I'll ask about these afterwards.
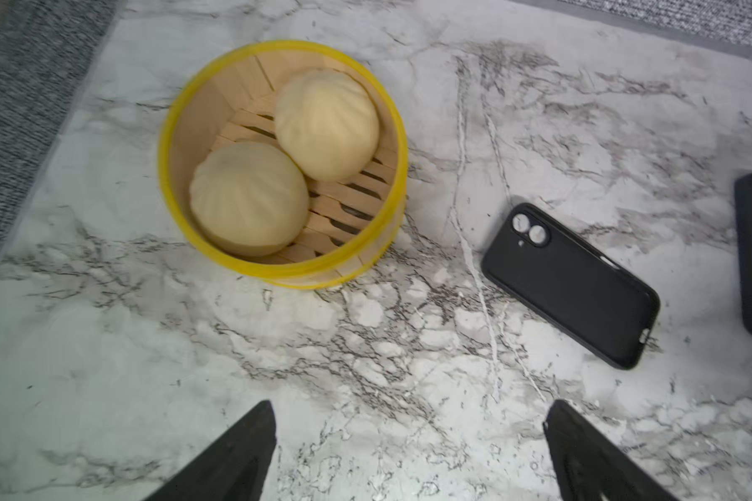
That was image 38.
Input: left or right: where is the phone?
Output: Right.
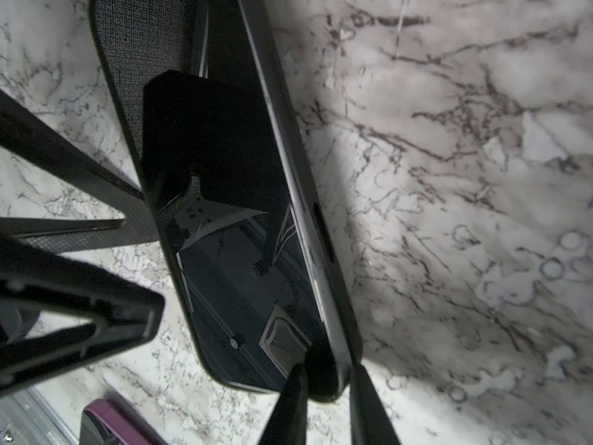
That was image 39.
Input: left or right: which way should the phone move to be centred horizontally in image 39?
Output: Right.
